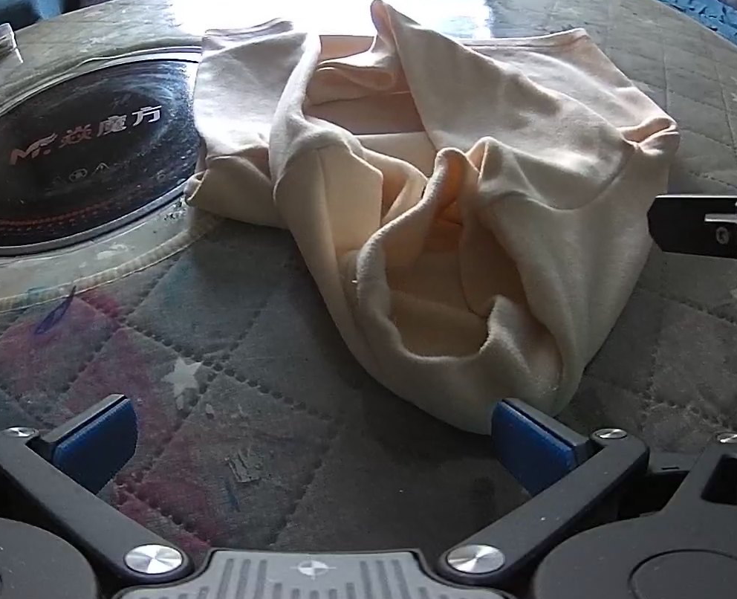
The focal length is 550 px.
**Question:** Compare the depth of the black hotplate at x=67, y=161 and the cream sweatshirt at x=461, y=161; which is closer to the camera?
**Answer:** the cream sweatshirt

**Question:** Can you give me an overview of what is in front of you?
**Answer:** A crumpled cream garment lies on a grey quilted cover with a stitched diamond pattern and some pink staining. To its left is a round, dark glassy panel with light-coloured lettering. My open gripper, with blue pads on its fingers, is at the bottom of the view.

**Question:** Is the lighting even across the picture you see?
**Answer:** No, bright light washes out the top edge while the lower part is much dimmer.

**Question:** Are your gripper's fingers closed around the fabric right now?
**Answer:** No, they are open.

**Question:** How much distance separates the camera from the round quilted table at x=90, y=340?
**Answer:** 20.4 centimetres

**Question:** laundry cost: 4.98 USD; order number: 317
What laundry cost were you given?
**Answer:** The laundry cost I was given is 4.98 USD.

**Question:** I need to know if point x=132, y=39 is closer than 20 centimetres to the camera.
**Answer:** no

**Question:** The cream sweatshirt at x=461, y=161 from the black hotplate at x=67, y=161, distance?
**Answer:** 24.7 centimetres

